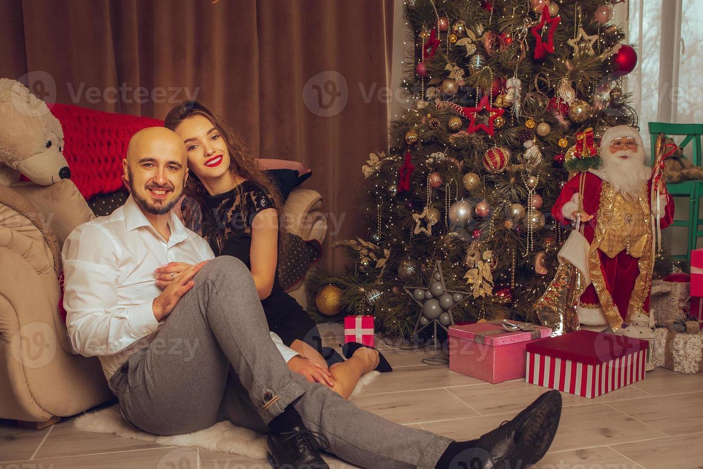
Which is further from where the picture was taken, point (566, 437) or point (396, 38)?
point (396, 38)

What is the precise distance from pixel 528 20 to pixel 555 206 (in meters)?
0.83

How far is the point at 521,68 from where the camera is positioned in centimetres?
248

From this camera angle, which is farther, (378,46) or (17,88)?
(378,46)

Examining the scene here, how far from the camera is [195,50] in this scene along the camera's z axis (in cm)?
303

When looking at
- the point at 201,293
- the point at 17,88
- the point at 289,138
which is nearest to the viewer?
the point at 201,293

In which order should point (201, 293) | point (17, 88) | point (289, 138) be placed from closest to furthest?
point (201, 293) < point (17, 88) < point (289, 138)

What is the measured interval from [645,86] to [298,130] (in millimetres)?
2388

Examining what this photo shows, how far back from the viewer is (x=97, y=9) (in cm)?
277

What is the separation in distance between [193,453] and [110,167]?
42.5 inches

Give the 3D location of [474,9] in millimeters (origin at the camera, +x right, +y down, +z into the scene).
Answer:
(549, -1000, 2526)

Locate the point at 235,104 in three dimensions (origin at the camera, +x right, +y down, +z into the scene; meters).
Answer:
(-0.63, -0.71, 3.11)

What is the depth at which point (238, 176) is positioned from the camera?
1.66 m

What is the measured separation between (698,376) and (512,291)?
0.79 metres

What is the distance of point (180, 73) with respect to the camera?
2983 mm

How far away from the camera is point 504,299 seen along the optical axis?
2.48 m

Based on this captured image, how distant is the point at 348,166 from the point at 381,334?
1.20m

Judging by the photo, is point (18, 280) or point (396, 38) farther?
point (396, 38)

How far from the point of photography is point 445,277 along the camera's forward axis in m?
2.46

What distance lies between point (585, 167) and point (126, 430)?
1841mm

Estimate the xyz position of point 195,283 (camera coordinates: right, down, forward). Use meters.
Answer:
(-0.35, 0.11, 1.29)

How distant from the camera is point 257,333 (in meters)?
1.27

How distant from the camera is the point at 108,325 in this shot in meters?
1.29
